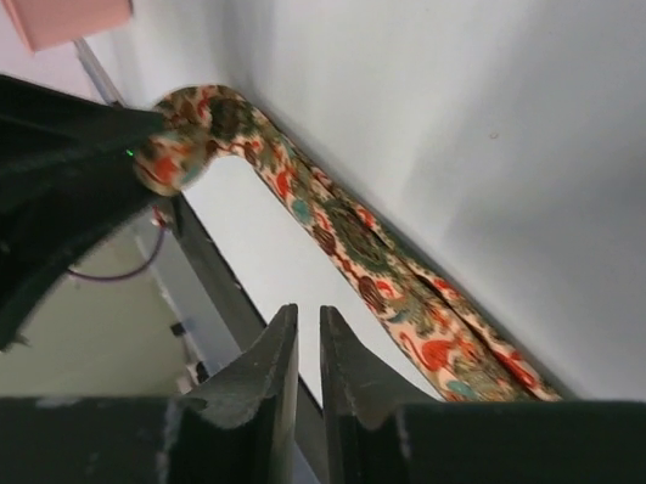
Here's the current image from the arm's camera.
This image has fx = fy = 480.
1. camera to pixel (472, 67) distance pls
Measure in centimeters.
Looks like 12.8 cm.
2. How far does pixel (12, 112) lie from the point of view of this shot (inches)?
About 8.5 in.
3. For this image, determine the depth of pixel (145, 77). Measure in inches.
I'd say 17.0 in.
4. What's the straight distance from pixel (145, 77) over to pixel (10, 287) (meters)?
Roughly 0.277 m in a straight line.
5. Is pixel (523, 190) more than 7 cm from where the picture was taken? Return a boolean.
true
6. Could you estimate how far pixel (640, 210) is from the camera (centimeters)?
About 10.5 cm from the camera.
